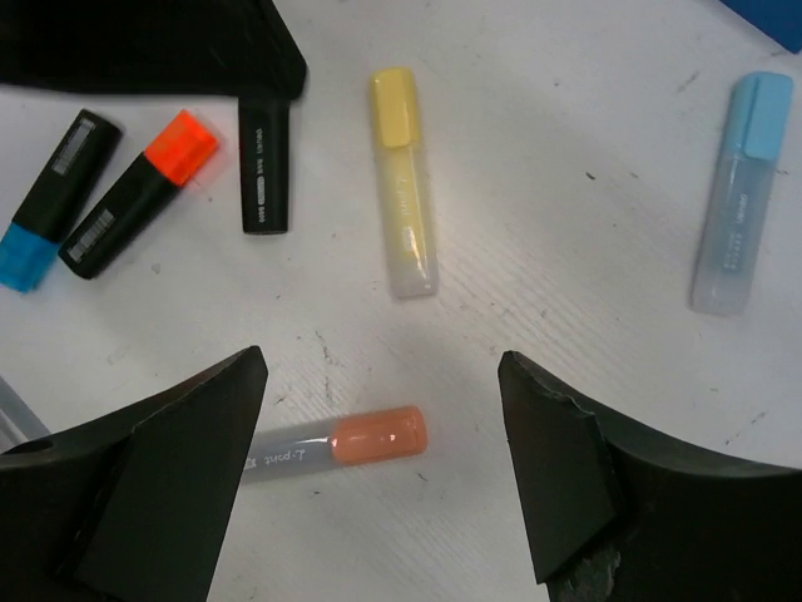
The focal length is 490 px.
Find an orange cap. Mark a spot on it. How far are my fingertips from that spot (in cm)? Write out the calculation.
Where the fingertips would meet: at (380, 363), depth ≈ 14.9 cm
Orange cap: at (184, 143), depth ≈ 25.6 cm
Ahead = object depth − fingertip depth = 25.6 − 14.9 = 10.7 cm
Right of the fingertips ≈ -10.7 cm
Down from the fingertips ≈ -10.3 cm
Straight-line distance = √(ahead² + right² + down²) = √(10.7² + (-10.7)² + (-10.3)²) = 18.3 cm
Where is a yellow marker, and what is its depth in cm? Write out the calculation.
Pixel: (396, 124)
Edge pixels: (389, 69), (415, 295)
Apparent size = √((415 − 389)² + (295 − 69)²) = 227 px
True size ≈ 11.4 cm
Distance from the camera = focal length × true size ÷ apparent size = 490 × 11.4 ÷ 227 = 24.6 cm
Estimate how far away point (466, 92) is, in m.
0.257
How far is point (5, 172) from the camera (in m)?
0.281
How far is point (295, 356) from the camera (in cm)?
25.7
